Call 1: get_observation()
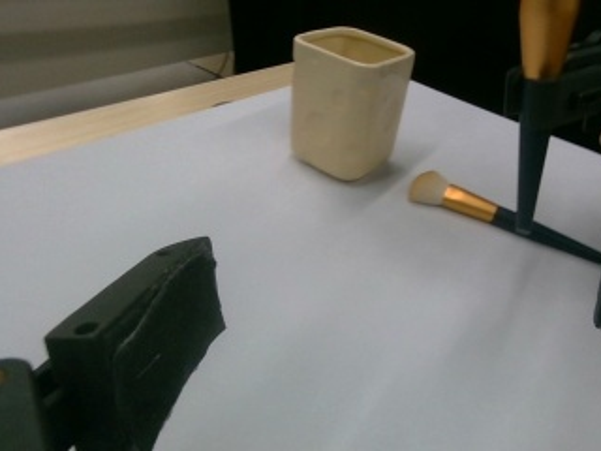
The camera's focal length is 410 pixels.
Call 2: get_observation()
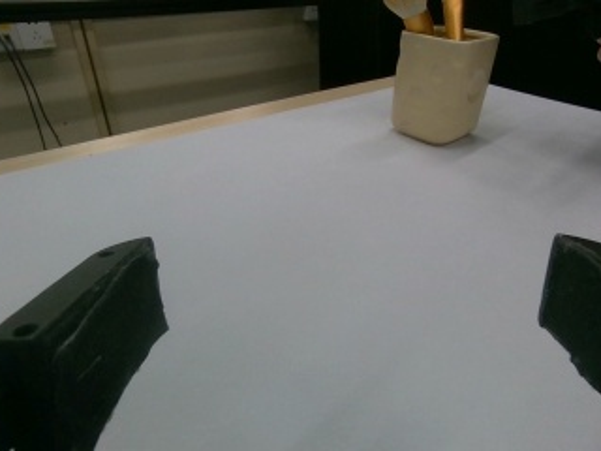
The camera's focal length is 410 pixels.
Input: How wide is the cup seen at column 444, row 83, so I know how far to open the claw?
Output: about 9 cm
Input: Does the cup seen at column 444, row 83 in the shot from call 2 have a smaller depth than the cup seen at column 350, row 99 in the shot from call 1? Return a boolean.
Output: false
